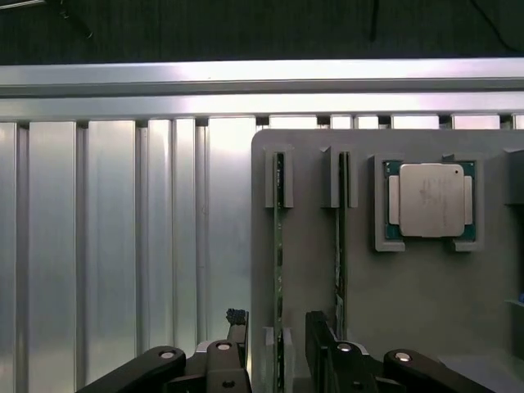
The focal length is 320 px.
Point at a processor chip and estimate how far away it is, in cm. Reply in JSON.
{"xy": [430, 199], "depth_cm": 18.7}
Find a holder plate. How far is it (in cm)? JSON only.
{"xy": [409, 310], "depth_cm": 19.8}
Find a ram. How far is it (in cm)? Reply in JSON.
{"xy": [278, 246], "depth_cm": 18.7}
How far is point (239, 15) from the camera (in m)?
1.081
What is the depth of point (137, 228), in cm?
20.9
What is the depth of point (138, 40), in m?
1.070
